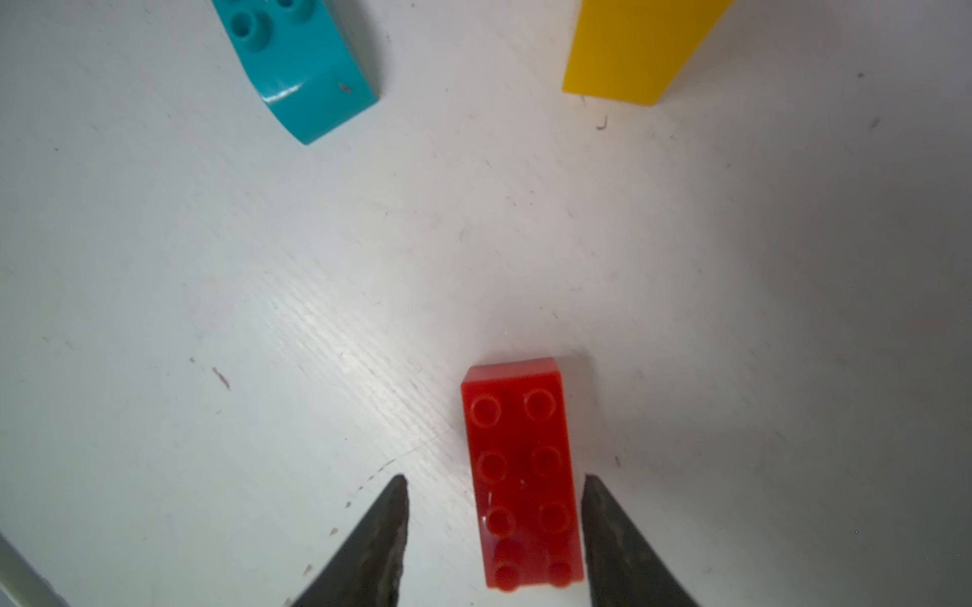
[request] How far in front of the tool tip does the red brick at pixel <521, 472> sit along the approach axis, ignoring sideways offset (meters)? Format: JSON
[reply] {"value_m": 0.007}
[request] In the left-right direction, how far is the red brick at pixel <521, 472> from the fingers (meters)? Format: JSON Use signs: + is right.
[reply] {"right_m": 0.009}
